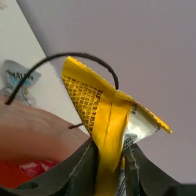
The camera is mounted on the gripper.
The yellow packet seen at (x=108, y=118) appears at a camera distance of 12 cm.
